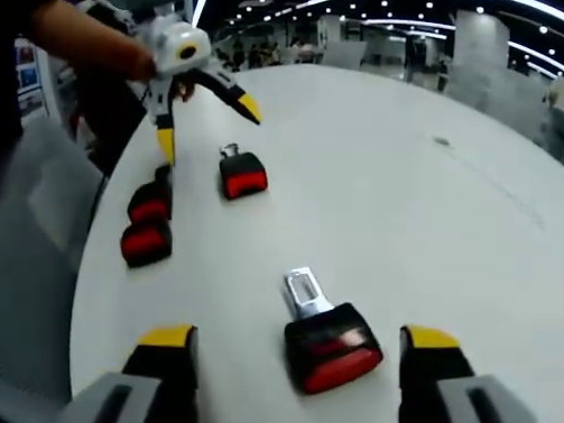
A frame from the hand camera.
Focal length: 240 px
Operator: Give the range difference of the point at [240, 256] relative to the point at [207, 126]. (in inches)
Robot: -11.9
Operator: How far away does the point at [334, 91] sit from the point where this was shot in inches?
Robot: 26.8
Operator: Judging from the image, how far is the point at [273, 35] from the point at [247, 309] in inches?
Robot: 243.5
